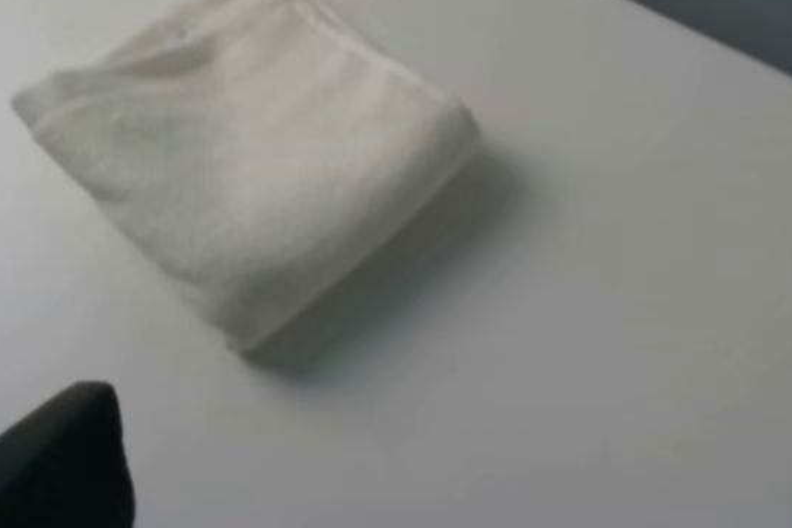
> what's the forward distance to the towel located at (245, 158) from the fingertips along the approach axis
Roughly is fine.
Along the gripper's pointing direction, the towel located at (245, 158) lies ahead of the fingertips by 31 centimetres.
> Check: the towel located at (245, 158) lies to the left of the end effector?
Yes
